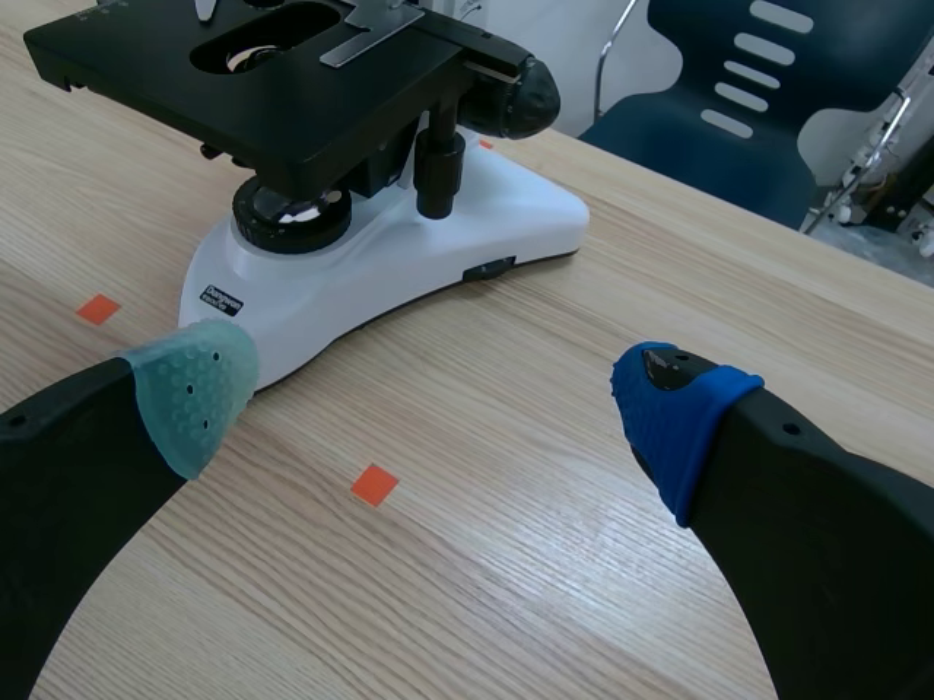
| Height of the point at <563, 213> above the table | 44 mm. |
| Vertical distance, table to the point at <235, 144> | 176 mm. |
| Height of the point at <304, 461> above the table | 0 mm. |
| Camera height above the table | 301 mm. |
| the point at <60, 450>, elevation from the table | 222 mm. |
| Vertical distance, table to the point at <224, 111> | 178 mm. |
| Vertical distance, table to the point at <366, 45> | 178 mm. |
